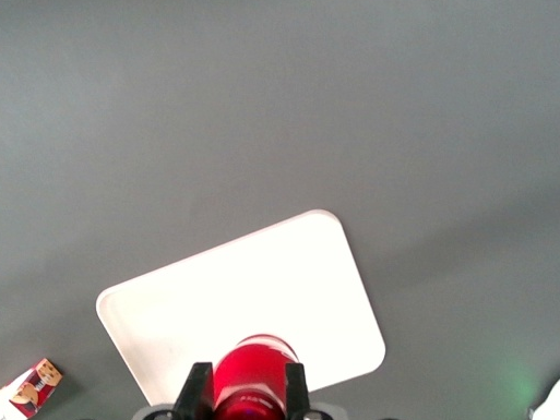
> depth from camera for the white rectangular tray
0.609 m.
